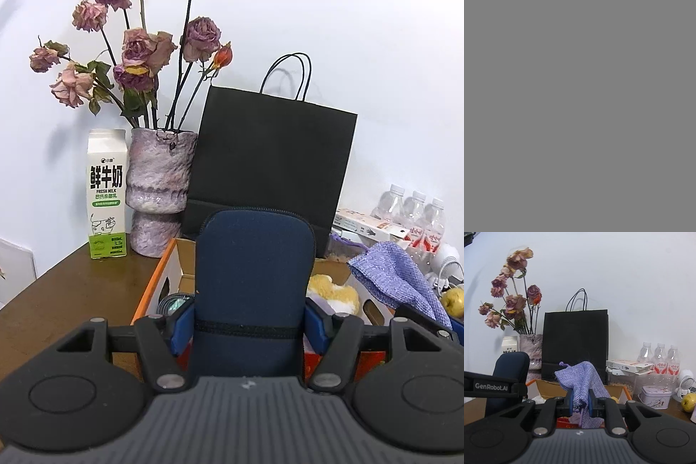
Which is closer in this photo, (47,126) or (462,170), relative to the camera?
(462,170)

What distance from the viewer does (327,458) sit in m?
0.033

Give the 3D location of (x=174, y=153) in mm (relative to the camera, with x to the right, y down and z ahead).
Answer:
(-98, -132, 431)

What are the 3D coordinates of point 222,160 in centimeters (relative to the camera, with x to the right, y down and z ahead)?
(-1.7, -11.8, 42.9)

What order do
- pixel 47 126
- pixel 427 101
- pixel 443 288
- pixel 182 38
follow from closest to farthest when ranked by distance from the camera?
1. pixel 182 38
2. pixel 427 101
3. pixel 443 288
4. pixel 47 126

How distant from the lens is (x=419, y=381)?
47mm

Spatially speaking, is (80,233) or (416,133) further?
(80,233)

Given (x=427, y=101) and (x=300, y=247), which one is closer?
(x=300, y=247)

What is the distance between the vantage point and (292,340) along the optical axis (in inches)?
5.00

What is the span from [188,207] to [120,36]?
1.519 feet

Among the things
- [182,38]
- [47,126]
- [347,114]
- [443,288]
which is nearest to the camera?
[182,38]

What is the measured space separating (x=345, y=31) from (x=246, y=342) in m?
0.601

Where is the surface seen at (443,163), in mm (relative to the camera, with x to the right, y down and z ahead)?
(486, -165, 457)

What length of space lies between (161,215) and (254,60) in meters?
0.360

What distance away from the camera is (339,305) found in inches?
13.49

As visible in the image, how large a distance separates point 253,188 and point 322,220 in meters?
0.128

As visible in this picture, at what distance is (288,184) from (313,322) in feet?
1.090

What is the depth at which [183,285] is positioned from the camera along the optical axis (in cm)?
42.7

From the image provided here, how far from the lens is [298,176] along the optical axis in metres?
0.416

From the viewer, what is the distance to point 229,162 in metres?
0.428

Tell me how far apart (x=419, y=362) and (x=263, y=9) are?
0.623m

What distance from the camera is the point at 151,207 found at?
1.472 feet

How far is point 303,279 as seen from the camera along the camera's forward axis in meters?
0.136
